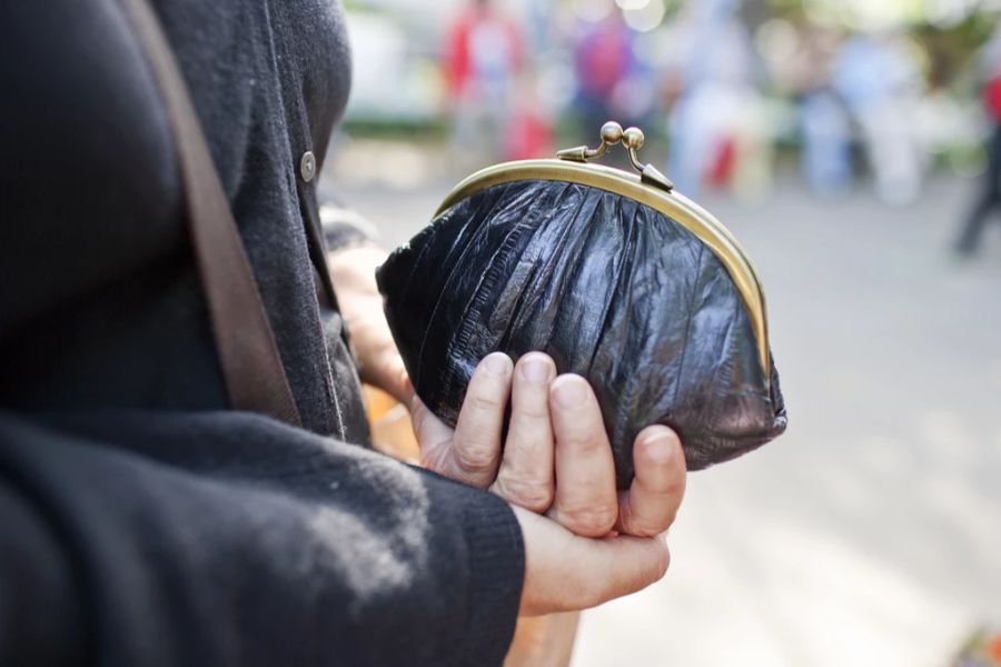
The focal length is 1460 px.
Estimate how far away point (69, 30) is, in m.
0.374
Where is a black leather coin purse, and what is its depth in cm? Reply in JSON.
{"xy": [591, 299], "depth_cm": 47.9}
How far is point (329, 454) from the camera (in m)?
0.411
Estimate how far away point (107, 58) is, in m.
0.376
